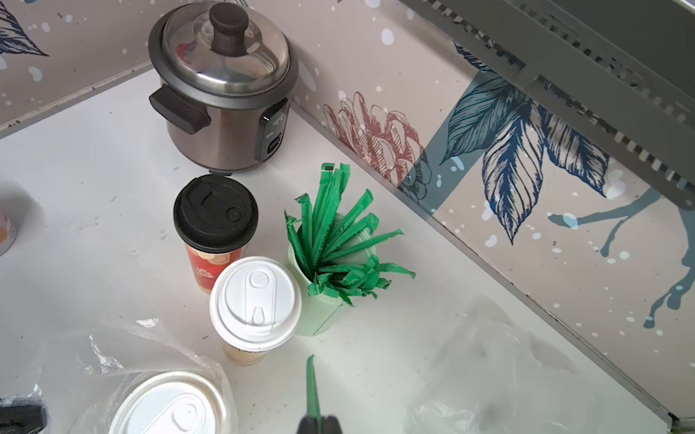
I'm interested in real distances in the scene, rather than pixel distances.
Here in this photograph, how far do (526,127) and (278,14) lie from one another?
0.486 m

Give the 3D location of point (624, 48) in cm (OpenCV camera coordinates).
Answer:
(29.9, -16.9, 41.5)

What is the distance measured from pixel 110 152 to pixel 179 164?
10.7cm

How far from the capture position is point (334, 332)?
20.48 inches

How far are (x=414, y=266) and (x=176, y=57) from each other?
18.72 inches

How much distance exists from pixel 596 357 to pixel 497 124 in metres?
0.456

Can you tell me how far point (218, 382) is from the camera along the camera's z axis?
0.285 metres

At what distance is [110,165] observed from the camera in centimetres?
53.4

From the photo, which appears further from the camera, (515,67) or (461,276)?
(461,276)

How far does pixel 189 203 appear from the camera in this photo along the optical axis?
0.346 meters

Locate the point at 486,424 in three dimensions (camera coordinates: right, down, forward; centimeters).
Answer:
(20.3, 28.7, 52.0)

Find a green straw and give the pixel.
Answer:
(312, 385)

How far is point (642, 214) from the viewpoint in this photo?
535mm

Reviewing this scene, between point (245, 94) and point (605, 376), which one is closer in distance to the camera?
point (245, 94)

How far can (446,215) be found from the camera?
717mm

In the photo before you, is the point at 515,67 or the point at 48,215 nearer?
the point at 515,67

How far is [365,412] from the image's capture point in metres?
0.478

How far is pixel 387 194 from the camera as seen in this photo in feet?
2.282
